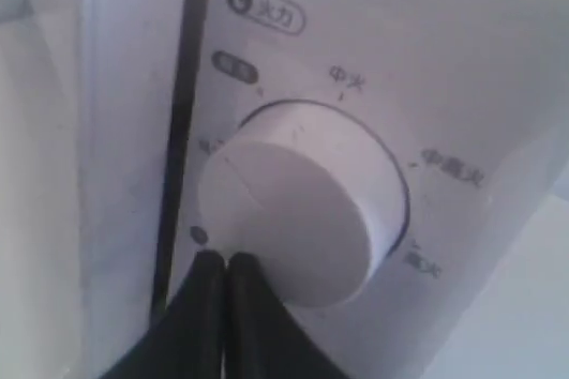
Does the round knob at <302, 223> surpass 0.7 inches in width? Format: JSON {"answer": true}
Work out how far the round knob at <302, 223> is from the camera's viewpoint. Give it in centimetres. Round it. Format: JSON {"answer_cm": 10}
